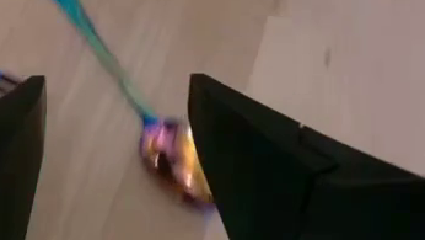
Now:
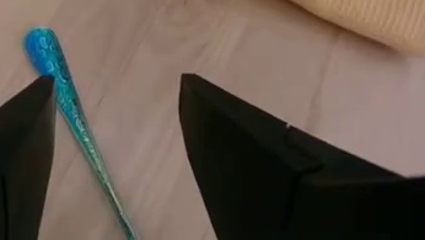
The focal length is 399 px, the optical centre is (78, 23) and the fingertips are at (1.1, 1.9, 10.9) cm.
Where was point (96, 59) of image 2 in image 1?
out of view
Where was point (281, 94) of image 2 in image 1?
out of view
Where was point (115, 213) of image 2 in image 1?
[120, 82]
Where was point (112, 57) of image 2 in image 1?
out of view
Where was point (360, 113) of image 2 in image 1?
out of view
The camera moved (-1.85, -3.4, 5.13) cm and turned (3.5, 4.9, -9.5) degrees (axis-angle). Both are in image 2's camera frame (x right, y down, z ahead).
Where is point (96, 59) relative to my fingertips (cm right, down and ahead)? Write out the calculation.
Match in image 1: out of view, so can't triangulate
Depth by eye ~ 20.6 cm
Right of the camera = (x - centre x) * depth / focal length = (96 - 78) * 20.6 / 399 = 0.9 cm
Down from the camera = (y - centre y) * depth / focal length = (59 - 23) * 20.6 / 399 = 1.9 cm
From the fingertips = (right, down, depth) - fingertips = (0.9, 1.9, 20.6) - (1.1, 1.9, 10.9) = (-0.2, 0.0, 9.7) cm
Between the fingers? no
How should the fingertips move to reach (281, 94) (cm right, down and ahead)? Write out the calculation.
Match in image 1: out of view, so can't triangulate
Depth by eye ~ 20.7 cm
Right of the camera ~ 10.7 cm
Down from the camera ~ 3.7 cm
From the fingertips = (right, down, depth) - fingertips = (10.7, 3.7, 20.7) - (1.1, 1.9, 10.9) = (9.6, 1.8, 9.8) cm
Between the fingers? no
